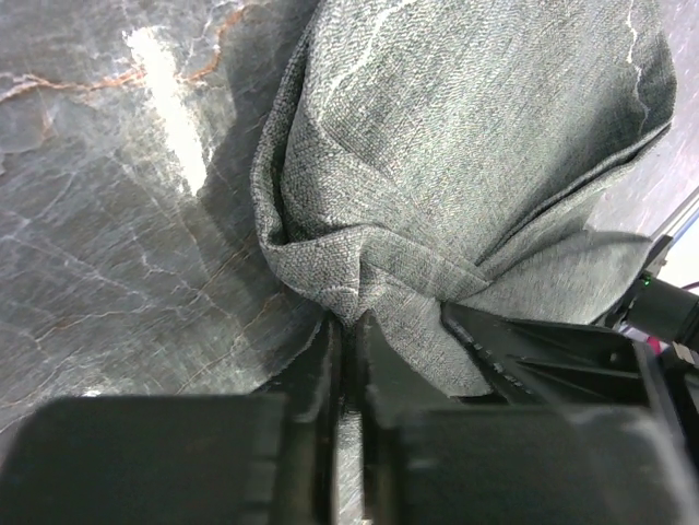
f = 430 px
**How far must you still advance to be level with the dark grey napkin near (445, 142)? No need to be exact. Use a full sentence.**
Moving straight along its axis, the tool tip reaches the level of the dark grey napkin near (445, 142) after 5 centimetres.

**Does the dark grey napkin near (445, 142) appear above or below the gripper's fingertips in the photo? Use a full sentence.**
In the photo, the dark grey napkin near (445, 142) is above the gripper's fingertips.

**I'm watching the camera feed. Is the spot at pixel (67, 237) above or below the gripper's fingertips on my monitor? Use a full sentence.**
The spot at pixel (67, 237) appears above the gripper's fingertips in the image.

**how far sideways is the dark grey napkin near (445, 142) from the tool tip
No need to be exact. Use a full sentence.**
The sideways correction needed to align the end effector with the dark grey napkin near (445, 142) is 3 centimetres to the right.

